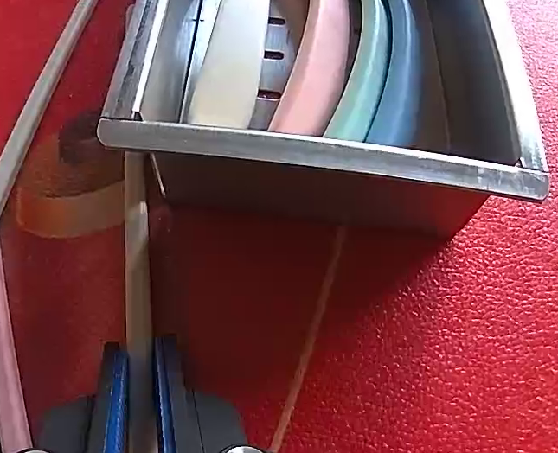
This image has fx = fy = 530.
Input: In the actual world, the spot at pixel (53, 247) is how far from the spot at pixel (483, 350) in centimeters?
Output: 11.9
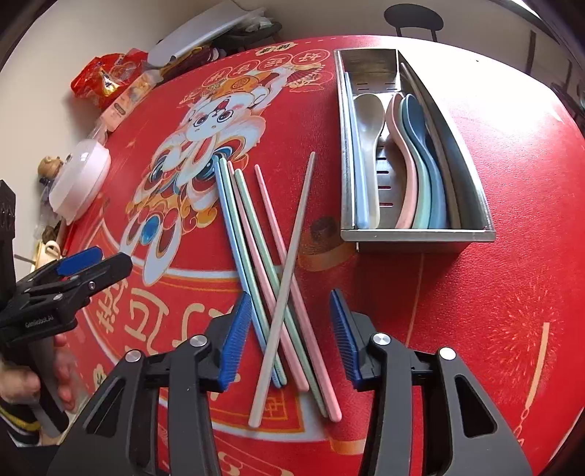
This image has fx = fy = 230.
Input: In the actual world, the spot at pixel (263, 434) is how far from the spot at pixel (242, 300) in centimeters?
Output: 11.2
